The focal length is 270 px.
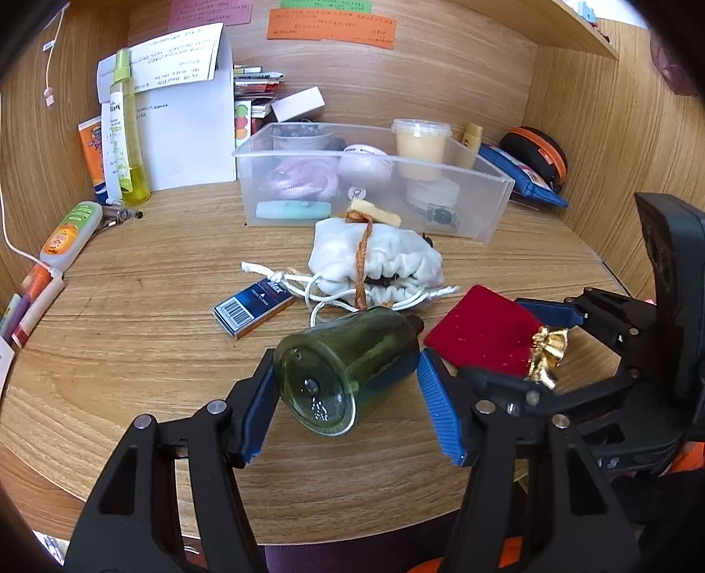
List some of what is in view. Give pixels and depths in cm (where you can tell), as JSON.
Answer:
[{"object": "counter", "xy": [132, 326], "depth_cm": 13.9}, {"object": "clear bin", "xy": [370, 185]}, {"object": "white drawstring pouch", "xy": [375, 260], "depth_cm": 14.8}]

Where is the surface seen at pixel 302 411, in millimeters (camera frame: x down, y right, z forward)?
(46, -19, 91)

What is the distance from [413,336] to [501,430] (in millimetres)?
58

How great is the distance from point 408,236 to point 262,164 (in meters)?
0.13

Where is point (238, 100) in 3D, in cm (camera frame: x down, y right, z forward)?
(-23.4, -14.6, 26.3)

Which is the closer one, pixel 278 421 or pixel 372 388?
pixel 372 388

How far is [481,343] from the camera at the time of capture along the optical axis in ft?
0.51

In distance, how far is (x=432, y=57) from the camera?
338mm

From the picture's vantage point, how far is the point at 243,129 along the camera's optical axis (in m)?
0.29

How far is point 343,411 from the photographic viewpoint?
0.08 metres

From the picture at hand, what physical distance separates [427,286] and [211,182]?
0.32 metres

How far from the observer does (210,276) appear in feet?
0.60

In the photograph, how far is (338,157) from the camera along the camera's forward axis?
19.8cm

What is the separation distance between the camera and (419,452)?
0.365 feet

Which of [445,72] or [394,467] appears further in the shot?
[445,72]

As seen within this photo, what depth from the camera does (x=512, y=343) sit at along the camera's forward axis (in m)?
0.15

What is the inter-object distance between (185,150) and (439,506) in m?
0.42

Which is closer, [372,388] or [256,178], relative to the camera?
[372,388]
